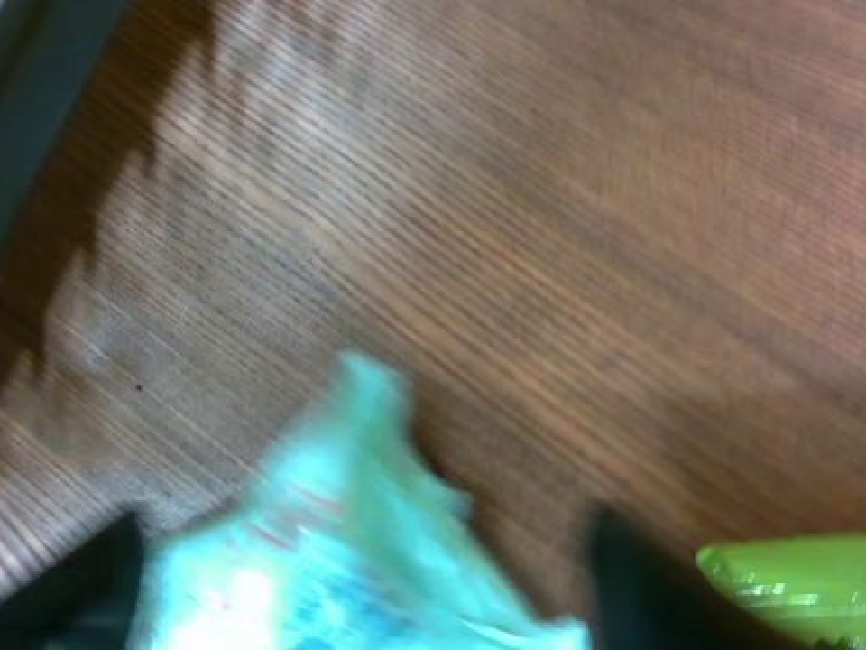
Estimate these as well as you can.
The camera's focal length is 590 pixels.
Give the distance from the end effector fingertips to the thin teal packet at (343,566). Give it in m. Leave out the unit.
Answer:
0.055
